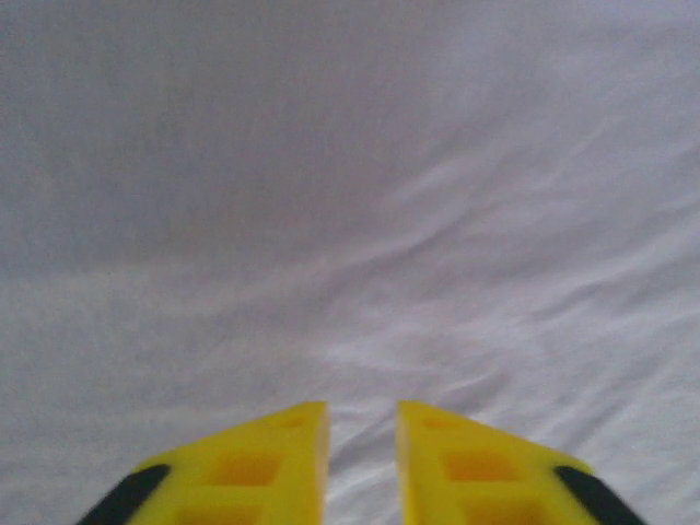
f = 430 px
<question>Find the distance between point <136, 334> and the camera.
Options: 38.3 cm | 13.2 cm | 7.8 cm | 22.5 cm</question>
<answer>13.2 cm</answer>
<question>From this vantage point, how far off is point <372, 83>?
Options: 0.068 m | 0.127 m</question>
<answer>0.127 m</answer>
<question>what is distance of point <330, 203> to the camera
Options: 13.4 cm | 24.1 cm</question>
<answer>13.4 cm</answer>
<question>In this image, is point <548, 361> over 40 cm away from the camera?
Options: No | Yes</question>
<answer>No</answer>
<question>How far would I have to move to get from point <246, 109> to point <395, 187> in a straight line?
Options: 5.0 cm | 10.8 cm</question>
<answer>5.0 cm</answer>
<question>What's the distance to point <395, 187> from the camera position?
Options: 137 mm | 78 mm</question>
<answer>137 mm</answer>
